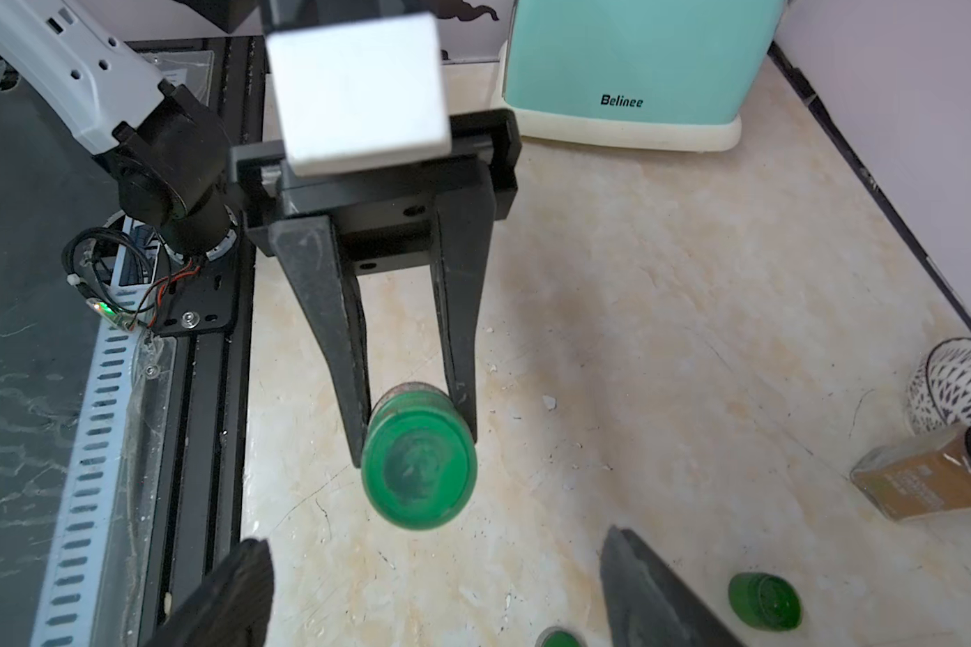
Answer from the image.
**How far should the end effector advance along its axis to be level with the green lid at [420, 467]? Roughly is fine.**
I'd say 4 centimetres.

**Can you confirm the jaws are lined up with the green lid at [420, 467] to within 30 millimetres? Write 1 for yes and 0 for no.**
1

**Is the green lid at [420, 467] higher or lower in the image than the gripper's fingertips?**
The green lid at [420, 467] is higher in the image.

